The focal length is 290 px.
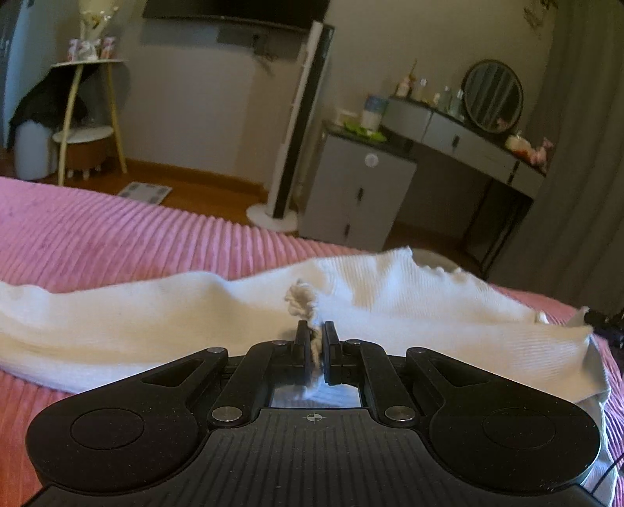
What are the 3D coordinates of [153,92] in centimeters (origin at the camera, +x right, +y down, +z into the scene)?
(-91.1, -92.9, 132.6)

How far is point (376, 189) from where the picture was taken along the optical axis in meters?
1.214

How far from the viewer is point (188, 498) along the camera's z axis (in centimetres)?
3.6

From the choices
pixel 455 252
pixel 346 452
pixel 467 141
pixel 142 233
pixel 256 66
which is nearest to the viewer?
pixel 346 452

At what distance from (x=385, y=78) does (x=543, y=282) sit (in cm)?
127.4

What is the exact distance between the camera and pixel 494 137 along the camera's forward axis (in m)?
1.370

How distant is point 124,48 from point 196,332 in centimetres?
187.4

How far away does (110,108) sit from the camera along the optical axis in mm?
1291

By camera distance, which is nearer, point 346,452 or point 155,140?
point 346,452

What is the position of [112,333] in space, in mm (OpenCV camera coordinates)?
(-145, 58, 172)

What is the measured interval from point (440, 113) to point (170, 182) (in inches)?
57.31

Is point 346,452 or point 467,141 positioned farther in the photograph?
point 467,141

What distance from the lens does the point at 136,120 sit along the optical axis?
1400mm

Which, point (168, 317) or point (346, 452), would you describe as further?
point (168, 317)

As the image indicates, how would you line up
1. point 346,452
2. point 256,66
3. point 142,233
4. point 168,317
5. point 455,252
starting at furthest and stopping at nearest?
point 455,252
point 256,66
point 142,233
point 168,317
point 346,452

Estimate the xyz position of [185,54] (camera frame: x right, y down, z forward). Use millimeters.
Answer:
(-692, -1095, 1234)

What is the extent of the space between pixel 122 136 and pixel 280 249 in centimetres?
173.5

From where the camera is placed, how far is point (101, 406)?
0.052 meters

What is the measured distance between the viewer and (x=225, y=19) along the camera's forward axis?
1096 millimetres

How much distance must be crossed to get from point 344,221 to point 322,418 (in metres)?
1.261

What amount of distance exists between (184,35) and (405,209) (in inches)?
65.62

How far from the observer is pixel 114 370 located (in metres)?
0.138

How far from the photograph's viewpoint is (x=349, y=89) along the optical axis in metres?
1.310
